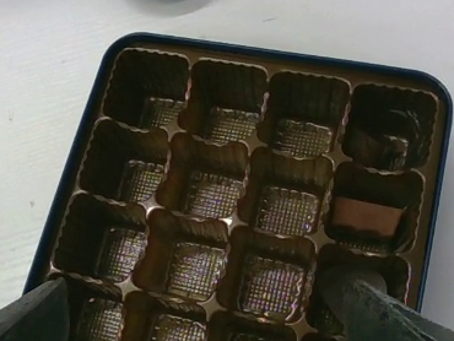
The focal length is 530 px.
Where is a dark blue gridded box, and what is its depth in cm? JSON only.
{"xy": [195, 101], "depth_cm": 29.9}
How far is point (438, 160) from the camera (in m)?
0.251
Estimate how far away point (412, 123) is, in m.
0.284
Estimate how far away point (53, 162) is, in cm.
34.0
